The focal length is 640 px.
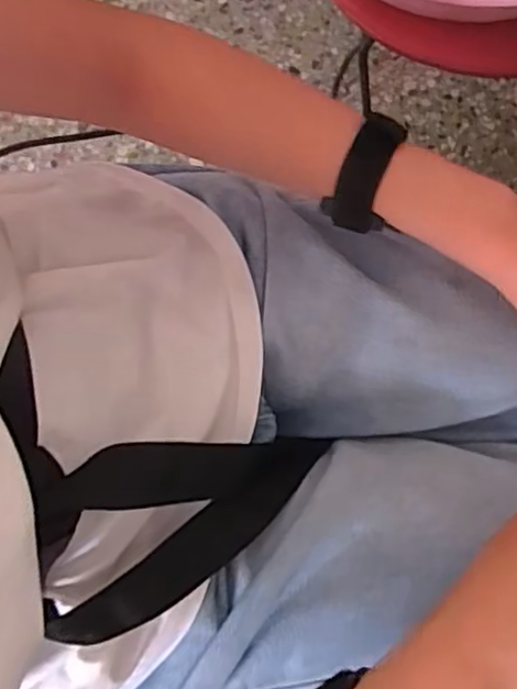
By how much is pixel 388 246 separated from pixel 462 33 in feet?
0.538

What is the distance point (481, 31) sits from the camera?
39.7 centimetres

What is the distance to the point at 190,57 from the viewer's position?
0.301 metres

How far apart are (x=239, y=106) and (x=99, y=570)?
9.62 inches

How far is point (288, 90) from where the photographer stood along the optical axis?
1.009 ft

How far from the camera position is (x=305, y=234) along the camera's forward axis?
41.8 cm

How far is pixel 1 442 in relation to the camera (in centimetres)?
33.7

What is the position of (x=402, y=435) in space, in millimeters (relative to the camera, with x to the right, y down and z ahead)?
(100, 56, 437)

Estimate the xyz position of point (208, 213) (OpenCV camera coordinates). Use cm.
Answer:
(-2.9, -9.1, 43.2)

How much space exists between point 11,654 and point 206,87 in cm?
24.0

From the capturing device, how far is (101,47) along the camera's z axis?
0.964ft

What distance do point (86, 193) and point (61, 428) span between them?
0.141 m

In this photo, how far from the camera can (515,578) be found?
288 millimetres

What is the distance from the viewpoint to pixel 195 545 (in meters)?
0.381

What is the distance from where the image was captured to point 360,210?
0.335 metres

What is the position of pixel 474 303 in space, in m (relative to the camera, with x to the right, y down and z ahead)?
(0.134, -0.027, 0.377)
